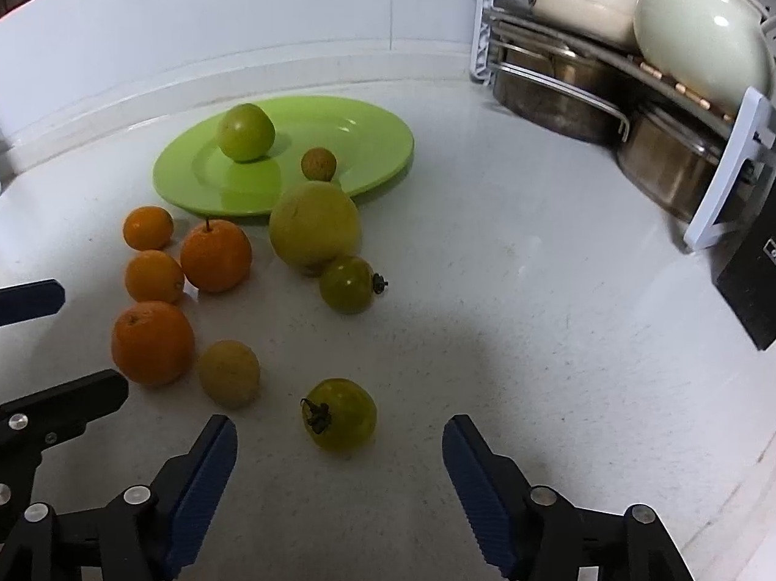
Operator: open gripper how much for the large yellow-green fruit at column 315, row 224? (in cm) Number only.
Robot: 4.8
